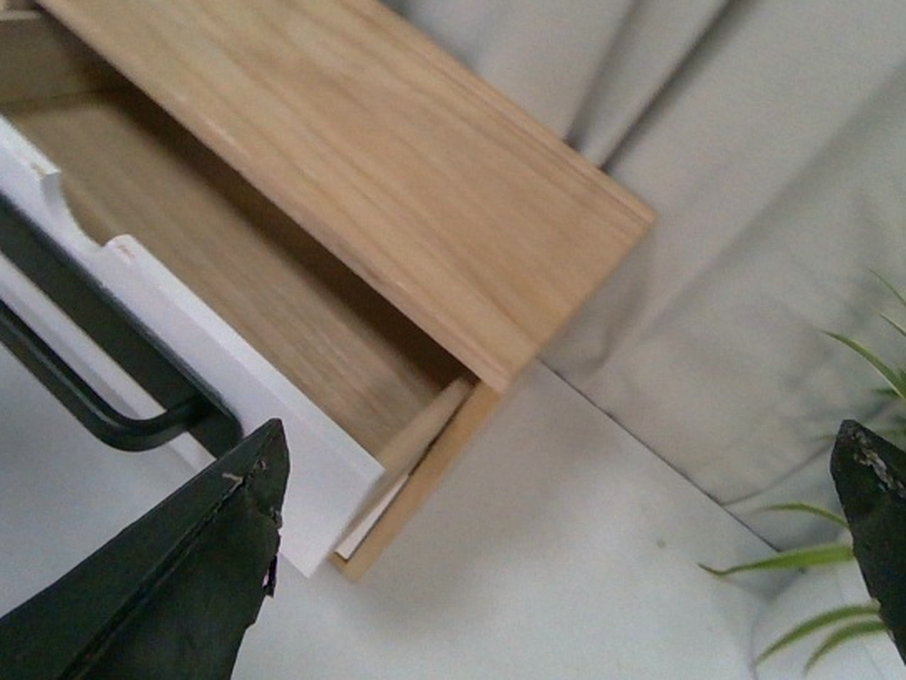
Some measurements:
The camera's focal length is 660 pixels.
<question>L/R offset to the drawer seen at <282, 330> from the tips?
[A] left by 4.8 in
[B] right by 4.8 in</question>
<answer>A</answer>
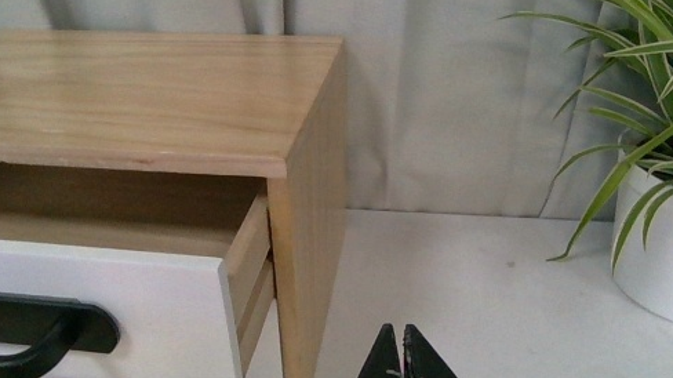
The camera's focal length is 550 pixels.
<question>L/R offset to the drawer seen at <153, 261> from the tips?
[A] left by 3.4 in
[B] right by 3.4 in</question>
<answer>A</answer>
